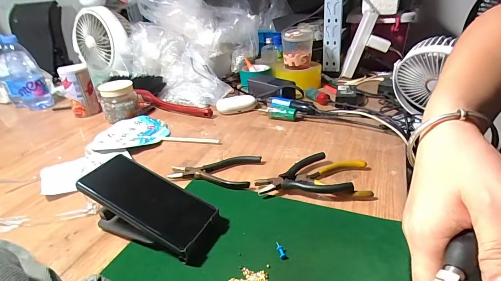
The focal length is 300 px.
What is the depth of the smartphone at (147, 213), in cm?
36.8
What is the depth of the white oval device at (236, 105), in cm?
71.4
